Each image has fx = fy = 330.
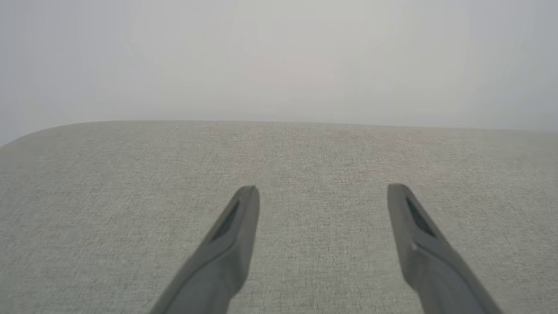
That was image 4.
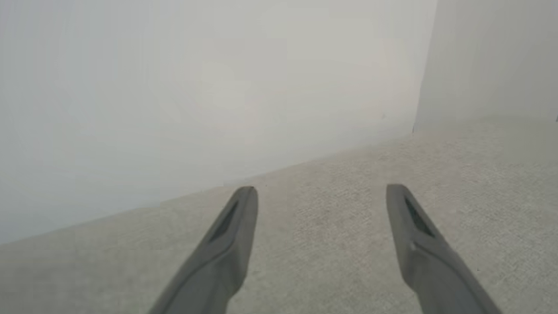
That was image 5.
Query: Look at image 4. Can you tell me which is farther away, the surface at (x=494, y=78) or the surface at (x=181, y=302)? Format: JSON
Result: {"estimate": "surface at (x=494, y=78)"}
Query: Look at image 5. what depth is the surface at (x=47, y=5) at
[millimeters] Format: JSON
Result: {"estimate_mm": 320}
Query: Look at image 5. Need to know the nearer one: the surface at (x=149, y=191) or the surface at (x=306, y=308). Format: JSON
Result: {"estimate": "surface at (x=306, y=308)"}
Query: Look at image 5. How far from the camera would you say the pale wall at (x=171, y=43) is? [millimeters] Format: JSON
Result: {"estimate_mm": 383}
